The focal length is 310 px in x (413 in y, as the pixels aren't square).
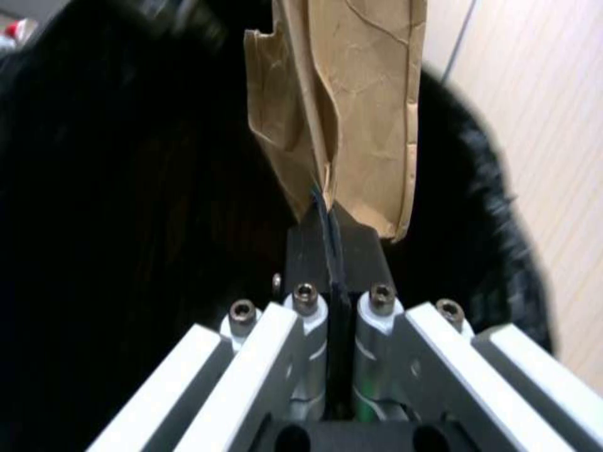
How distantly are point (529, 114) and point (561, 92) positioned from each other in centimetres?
7.2

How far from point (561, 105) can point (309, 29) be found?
921mm

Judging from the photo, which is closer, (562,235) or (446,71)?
(562,235)

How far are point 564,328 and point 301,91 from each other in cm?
90.1

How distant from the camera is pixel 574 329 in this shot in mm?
719

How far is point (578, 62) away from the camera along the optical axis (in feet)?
2.43

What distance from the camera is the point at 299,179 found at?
144mm

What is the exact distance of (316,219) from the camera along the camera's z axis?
0.411 ft

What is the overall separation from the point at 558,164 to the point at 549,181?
35 mm

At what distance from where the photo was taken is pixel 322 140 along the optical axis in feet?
0.43

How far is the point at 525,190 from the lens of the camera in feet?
2.70

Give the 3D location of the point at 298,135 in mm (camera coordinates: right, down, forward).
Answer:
(-2, -31, 140)

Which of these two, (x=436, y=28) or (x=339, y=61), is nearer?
(x=339, y=61)

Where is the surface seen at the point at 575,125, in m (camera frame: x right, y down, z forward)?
(0.655, -0.184, 0.738)

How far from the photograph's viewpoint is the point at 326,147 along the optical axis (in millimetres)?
132

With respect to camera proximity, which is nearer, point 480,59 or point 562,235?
point 562,235

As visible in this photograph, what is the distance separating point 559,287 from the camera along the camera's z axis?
0.75m
